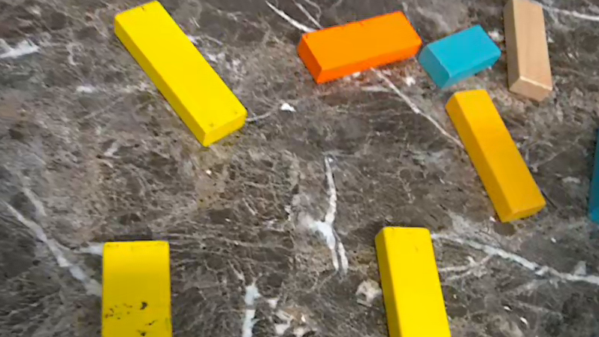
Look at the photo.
> How long is the yellow bar seen at 189,83, as best you can tell? Round it.
9 cm
> For my lab report, what is the width of the yellow bar seen at 189,83? Round it.
3 cm
> Find the depth of the yellow bar seen at 189,83. Round it.
29 cm
